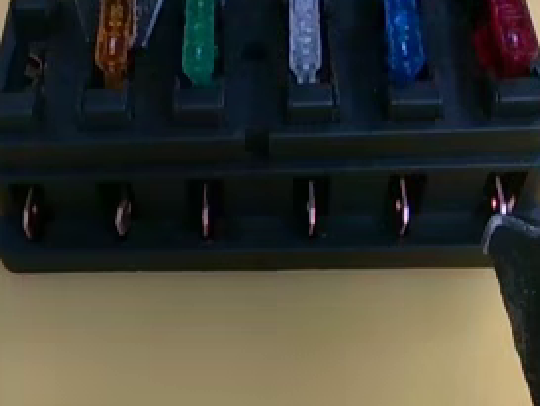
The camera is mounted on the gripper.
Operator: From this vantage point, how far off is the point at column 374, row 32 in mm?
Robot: 132 mm
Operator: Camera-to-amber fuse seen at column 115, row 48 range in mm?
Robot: 119 mm
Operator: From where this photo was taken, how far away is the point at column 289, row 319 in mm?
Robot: 135 mm
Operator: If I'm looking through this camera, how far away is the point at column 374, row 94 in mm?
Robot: 126 mm
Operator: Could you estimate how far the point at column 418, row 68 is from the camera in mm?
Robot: 123 mm
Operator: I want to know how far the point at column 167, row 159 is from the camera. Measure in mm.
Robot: 123 mm
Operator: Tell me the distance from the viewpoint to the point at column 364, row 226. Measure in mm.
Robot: 135 mm
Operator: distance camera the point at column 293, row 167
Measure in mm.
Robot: 125 mm
